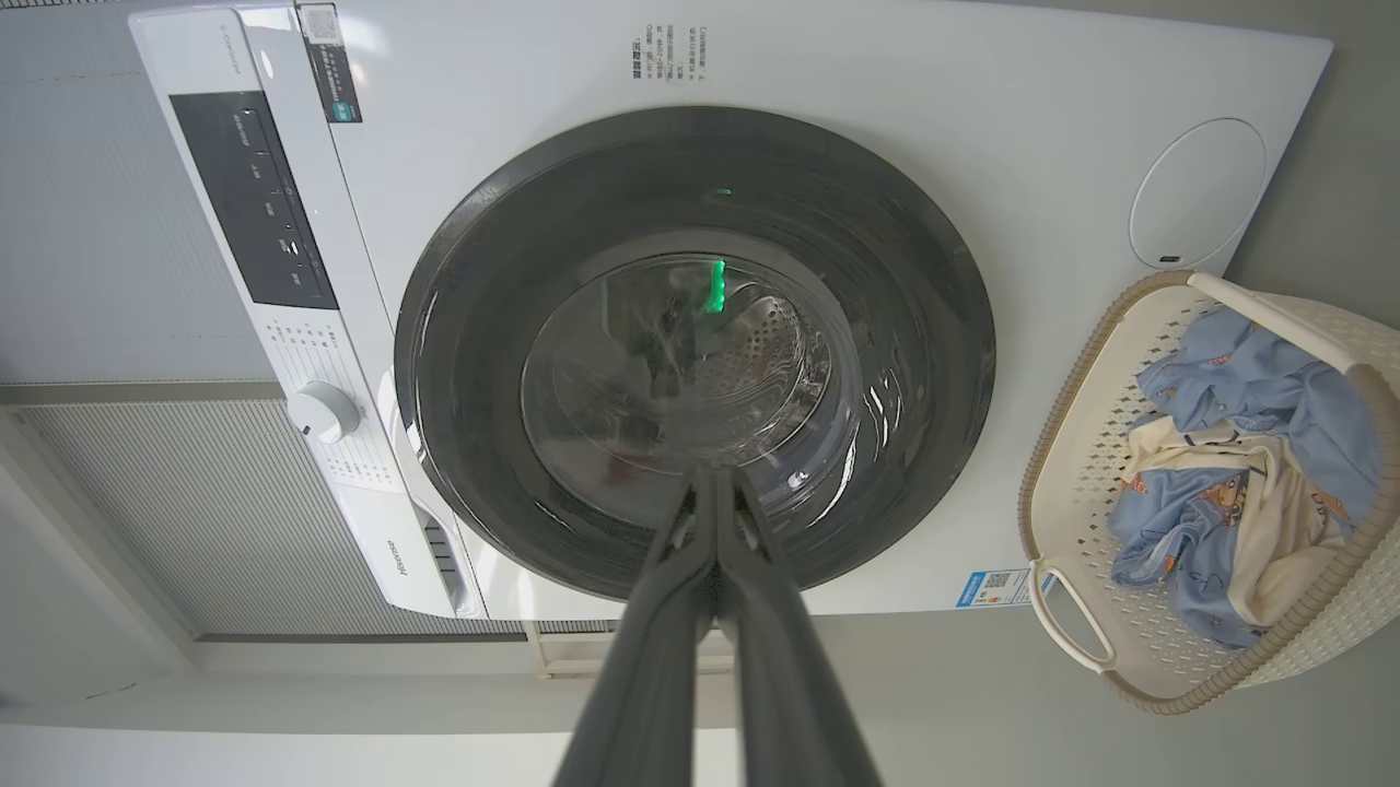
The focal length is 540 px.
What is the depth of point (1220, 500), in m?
0.40
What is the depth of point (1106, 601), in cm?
43.1
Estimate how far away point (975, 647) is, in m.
0.89
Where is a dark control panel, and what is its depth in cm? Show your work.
Pixel: (247, 197)
Edges: (215, 93), (299, 307)
Size in the image = sqrt((299 - 215)^2 + (307 - 93)^2) = 230 px
True size ≈ 14.6 cm
Depth = focal length * true size / size in the image = 540 * 14.6 / 230 = 34.3 cm
